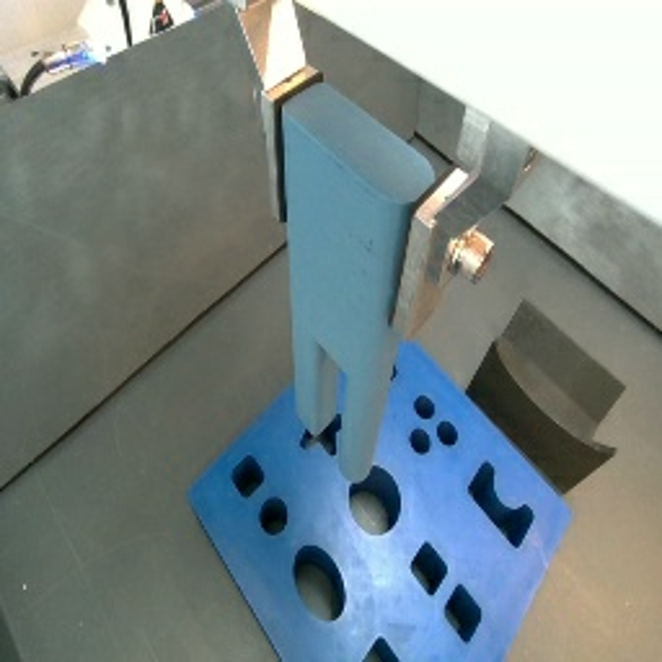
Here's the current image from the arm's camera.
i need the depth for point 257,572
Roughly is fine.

300 mm

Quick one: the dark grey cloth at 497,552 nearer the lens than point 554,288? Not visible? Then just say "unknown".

unknown

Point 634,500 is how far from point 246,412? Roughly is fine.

392 mm

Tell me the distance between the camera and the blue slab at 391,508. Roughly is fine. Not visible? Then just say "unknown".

357 mm

